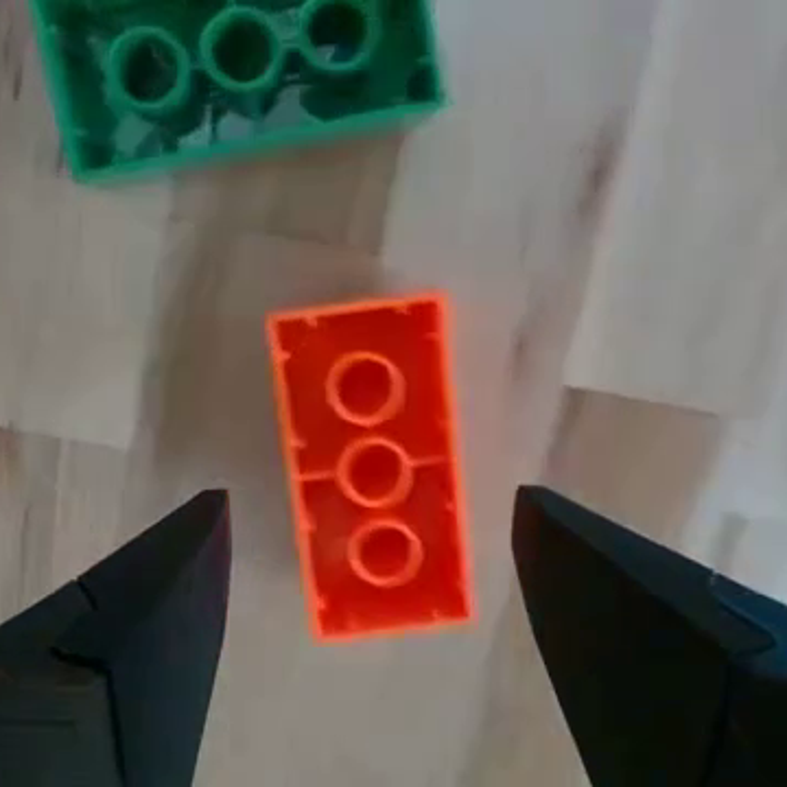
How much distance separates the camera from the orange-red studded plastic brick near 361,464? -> approximately 13.1 centimeters
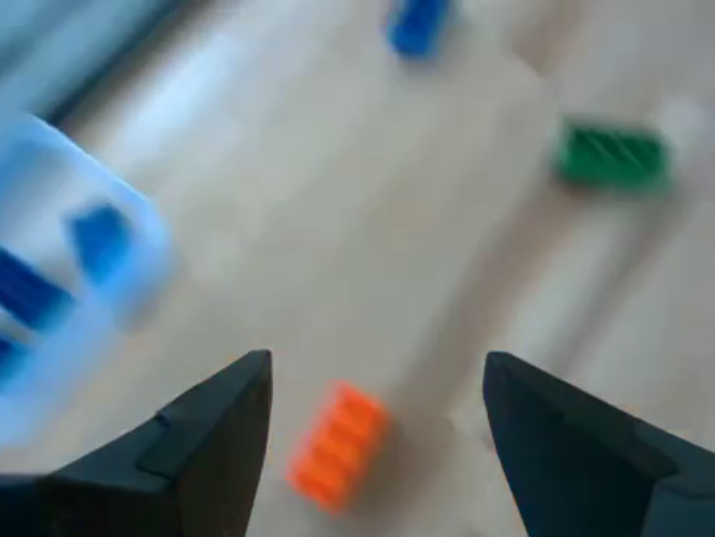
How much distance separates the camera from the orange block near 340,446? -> approximately 29.4 centimeters
